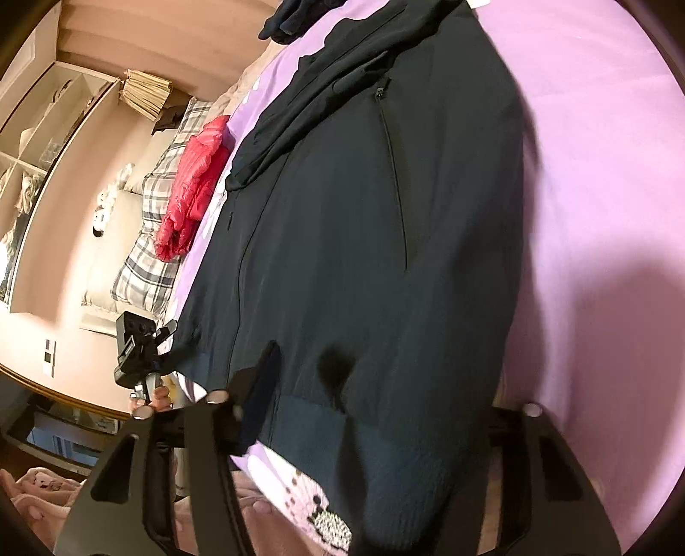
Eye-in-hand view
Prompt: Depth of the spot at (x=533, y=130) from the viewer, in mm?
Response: ~88 mm

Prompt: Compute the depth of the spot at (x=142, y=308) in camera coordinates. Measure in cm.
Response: ~94.3 cm

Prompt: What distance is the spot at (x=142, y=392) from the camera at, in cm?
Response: ~31.1 cm

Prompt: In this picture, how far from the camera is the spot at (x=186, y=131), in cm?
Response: ~109.8 cm

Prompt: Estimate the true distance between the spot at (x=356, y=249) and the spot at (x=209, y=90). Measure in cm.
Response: ~196.3 cm

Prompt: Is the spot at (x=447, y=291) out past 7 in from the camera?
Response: no

